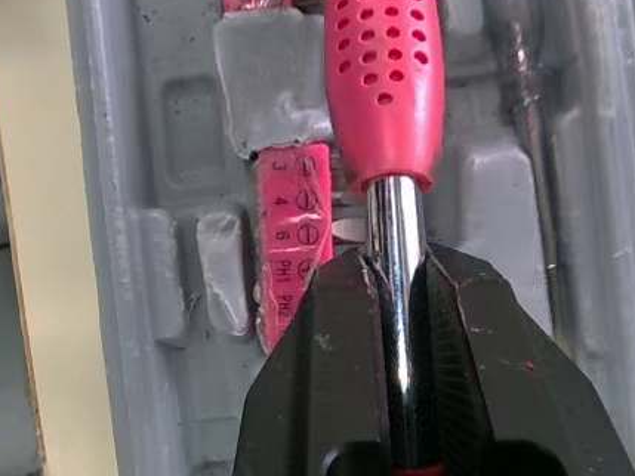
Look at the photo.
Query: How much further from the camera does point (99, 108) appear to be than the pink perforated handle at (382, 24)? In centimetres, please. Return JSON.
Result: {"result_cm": 2.5}
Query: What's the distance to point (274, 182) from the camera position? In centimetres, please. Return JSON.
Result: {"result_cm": 13.0}
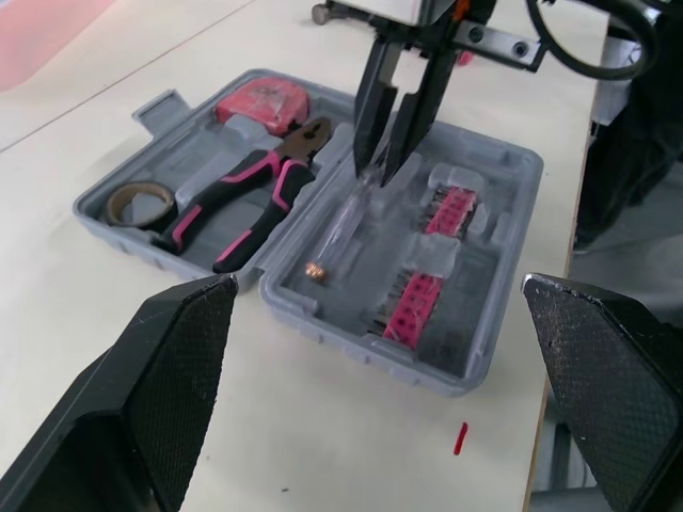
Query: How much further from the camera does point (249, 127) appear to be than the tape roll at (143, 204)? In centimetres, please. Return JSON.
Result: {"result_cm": 4.8}
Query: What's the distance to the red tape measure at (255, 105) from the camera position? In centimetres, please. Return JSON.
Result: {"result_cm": 31.5}
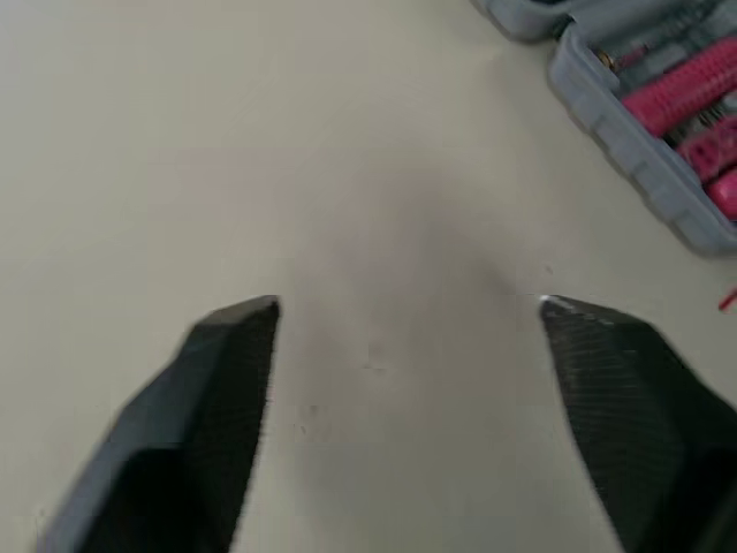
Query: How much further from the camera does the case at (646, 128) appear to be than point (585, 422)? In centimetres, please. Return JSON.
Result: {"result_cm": 10.6}
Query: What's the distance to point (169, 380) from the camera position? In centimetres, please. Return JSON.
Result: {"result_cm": 6.4}
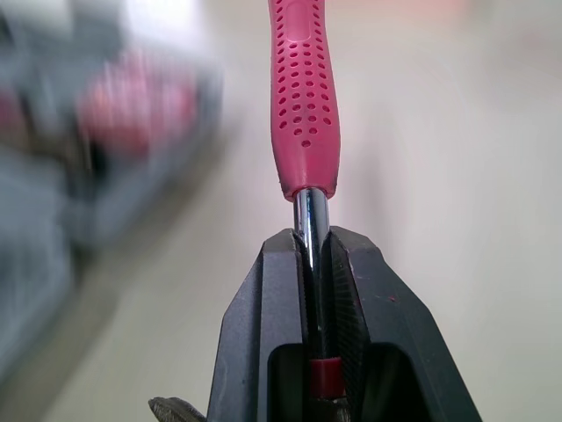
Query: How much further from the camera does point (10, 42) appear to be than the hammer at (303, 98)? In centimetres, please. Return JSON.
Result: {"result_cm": 8.5}
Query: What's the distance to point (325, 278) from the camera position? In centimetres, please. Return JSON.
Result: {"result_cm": 8.5}
